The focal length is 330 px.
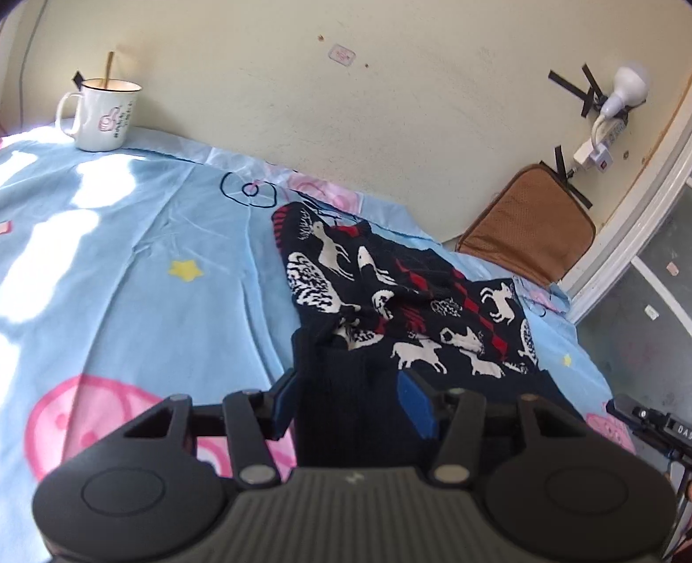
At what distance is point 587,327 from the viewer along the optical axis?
671 mm

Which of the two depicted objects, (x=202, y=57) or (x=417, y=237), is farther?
(x=417, y=237)

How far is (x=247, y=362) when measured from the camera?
20.3 centimetres

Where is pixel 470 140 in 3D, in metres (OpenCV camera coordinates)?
(0.204, -0.238, 0.484)

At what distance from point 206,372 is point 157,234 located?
0.14m

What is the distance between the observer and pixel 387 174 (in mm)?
511

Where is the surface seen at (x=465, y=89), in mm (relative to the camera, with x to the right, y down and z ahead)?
(183, -303, 427)

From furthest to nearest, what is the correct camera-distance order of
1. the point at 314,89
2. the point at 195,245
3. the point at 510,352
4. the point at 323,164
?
the point at 323,164 → the point at 314,89 → the point at 510,352 → the point at 195,245

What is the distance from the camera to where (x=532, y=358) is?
1.118 feet

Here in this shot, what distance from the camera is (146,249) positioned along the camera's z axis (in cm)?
23.1

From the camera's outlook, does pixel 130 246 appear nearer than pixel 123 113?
Yes

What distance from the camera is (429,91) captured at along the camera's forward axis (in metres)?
0.43

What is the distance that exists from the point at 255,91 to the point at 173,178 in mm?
175

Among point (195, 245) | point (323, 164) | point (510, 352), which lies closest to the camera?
point (195, 245)

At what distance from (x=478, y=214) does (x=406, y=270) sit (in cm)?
32.3

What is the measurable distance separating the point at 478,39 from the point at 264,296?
0.48 meters

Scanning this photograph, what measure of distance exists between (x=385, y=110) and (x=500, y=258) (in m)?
0.39

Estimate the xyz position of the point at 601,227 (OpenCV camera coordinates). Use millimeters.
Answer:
(659, -150, 654)

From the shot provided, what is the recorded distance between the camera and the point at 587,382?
45.2 cm

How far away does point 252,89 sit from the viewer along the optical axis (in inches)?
15.36

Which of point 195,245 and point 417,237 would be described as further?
point 417,237

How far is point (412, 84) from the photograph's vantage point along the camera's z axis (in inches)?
16.43

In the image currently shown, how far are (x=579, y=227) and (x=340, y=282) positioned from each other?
2.154 ft
